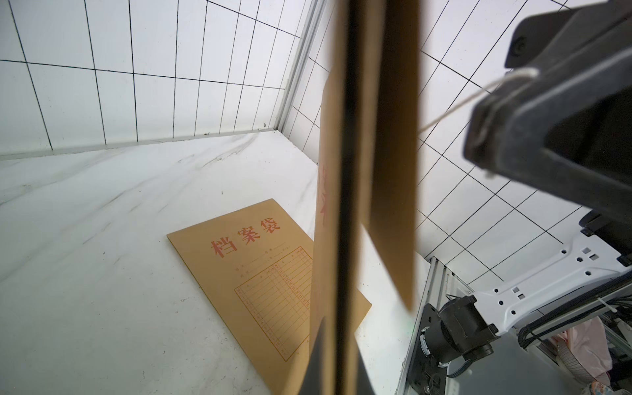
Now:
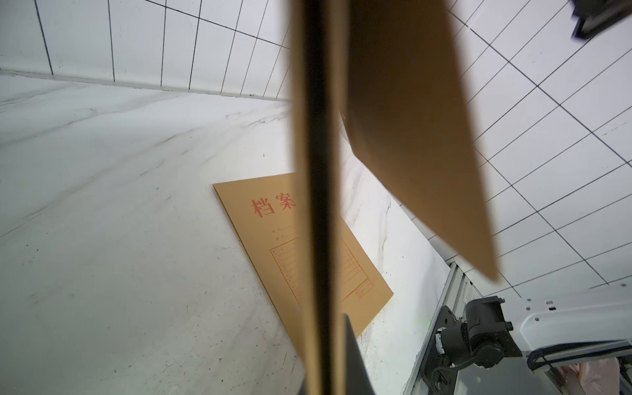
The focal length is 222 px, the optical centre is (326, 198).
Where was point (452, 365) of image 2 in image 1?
[440, 364]
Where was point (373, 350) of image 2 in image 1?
hidden
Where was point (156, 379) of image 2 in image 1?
out of view
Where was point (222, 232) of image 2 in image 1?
[179, 283]
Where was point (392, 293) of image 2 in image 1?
[371, 304]
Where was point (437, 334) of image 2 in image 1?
[422, 335]
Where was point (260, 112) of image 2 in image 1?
[216, 149]
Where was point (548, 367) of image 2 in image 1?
[538, 341]
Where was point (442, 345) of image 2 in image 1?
[427, 345]
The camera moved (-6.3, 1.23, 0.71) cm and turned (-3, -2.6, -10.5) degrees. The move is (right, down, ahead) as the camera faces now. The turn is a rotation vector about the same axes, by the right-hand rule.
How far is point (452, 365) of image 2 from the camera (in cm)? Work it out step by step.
In image 1: (440, 364)
Lens distortion: small, but non-square pixels can throw off triangulation
Depth by eye ≈ 42.7 cm
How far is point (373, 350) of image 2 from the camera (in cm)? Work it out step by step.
In image 1: hidden, so can't triangulate
Depth by eye ≈ 37.7 cm
